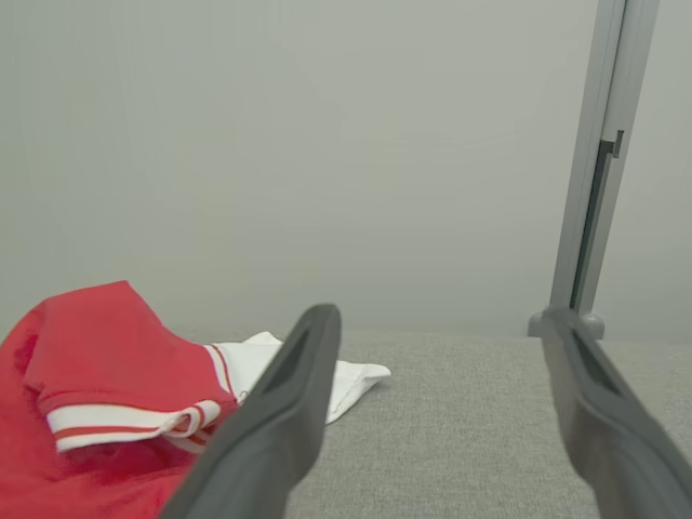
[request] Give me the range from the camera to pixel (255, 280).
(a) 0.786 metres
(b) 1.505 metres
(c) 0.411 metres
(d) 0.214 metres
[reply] (a) 0.786 metres
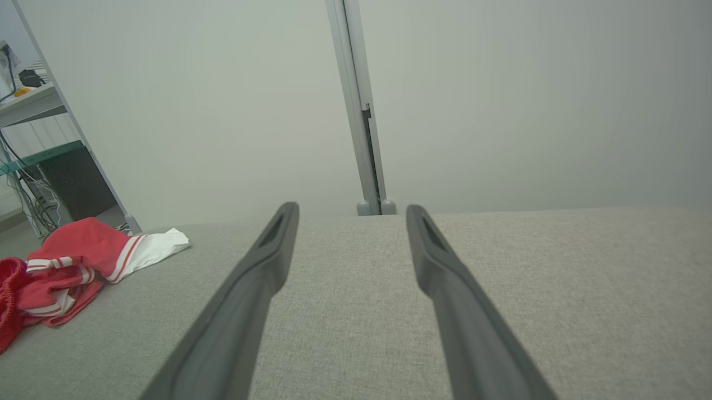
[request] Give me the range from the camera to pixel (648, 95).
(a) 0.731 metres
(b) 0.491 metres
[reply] (b) 0.491 metres
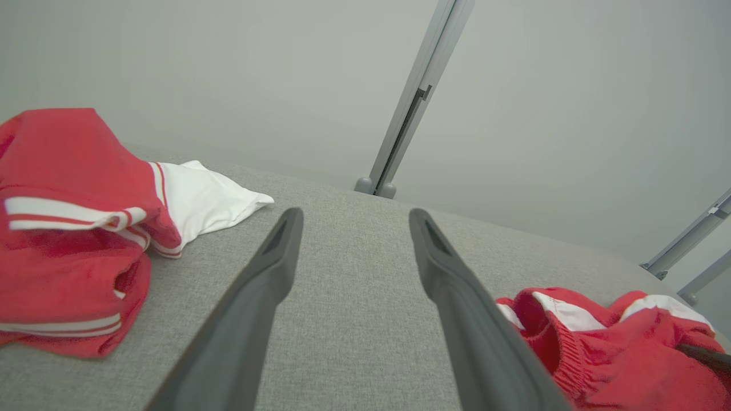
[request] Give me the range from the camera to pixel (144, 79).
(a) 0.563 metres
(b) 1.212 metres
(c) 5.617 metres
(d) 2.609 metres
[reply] (a) 0.563 metres
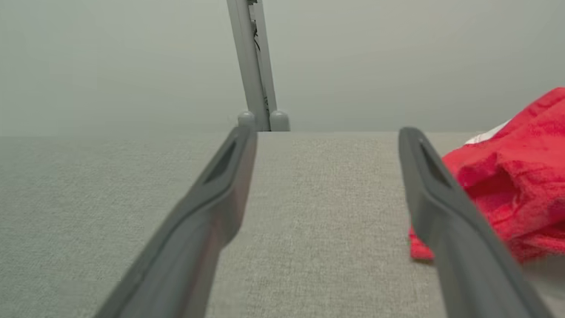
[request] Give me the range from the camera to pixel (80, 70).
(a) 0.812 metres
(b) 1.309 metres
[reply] (a) 0.812 metres
